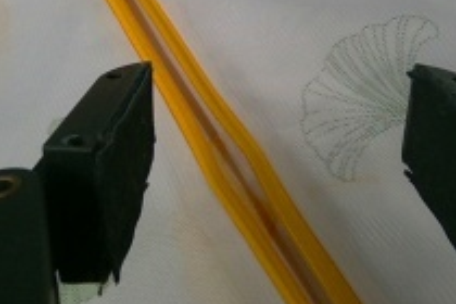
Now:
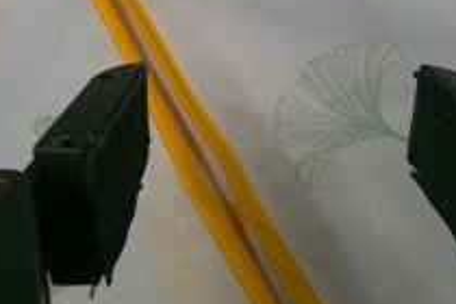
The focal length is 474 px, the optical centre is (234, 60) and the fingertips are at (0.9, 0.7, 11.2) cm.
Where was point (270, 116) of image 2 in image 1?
[297, 105]
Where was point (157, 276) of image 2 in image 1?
[187, 280]
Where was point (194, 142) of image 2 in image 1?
[217, 137]
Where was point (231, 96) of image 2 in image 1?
[253, 86]
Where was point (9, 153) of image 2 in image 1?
[25, 155]
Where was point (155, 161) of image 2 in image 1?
[177, 159]
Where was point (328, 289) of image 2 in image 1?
[371, 289]
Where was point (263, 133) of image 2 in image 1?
[290, 124]
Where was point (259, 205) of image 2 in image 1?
[290, 201]
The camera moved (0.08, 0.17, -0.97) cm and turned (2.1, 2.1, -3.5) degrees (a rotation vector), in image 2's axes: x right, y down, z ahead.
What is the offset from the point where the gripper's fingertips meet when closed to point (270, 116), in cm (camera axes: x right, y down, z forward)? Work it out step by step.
Same point in image 1: (297, 105)
Lens distortion: small
With the camera's turn undone = (297, 105) rotated by (-2.1, -2.1, 3.5) degrees = (276, 126)
Disparity in y = 126 - 116 = 10 px
Pixels from centre = 126 - 60 = 66 px
Depth = (focal length × move down - pixels from centre × move ahead) / disparity = (474 × 0.17 - 66 × (-0.97)) / 10 = (80.58 - (-64.02)) / 10 = 144.6 / 10 = 14.5 cm
Right of the camera = (x - centre x) × depth / focal length = (270 - 234) × 14.5 / 474 = 1.1 cm
Down from the camera = (y - centre y) × depth / focal length = (116 - 60) × 14.5 / 474 = 1.7 cm
From the fingertips = (right, down, depth) - fingertips = (1.1, 1.7, 14.5) - (0.9, 0.7, 11.2) = (0.2, 1.0, 3.3) cm
Would closing now pinch that exact spot? no
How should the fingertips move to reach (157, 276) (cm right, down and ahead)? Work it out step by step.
Same point in image 1: (187, 280)
Lens distortion: small
With the camera's turn undone = (187, 280) rotated by (-2.1, -2.1, 3.5) degrees = (154, 299)
Disparity in y = 299 - 276 = 23 px
Pixels from centre = 299 - 60 = 239 px
Depth = (focal length × move down - pixels from centre × move ahead) / disparity = (474 × 0.17 - 239 × (-0.97)) / 23 = (80.58 - (-231.83)) / 23 = 312.41 / 23 = 13.6 cm
Right of the camera = (x - centre x) × depth / focal length = (157 - 234) × 13.6 / 474 = -2.2 cm
Down from the camera = (y - centre y) × depth / focal length = (276 - 60) × 13.6 / 474 = 6.2 cm
From the fingertips = (right, down, depth) - fingertips = (-2.2, 6.2, 13.6) - (0.9, 0.7, 11.2) = (-3.1, 5.5, 2.4) cm
Would closing now pinch that exact spot? no
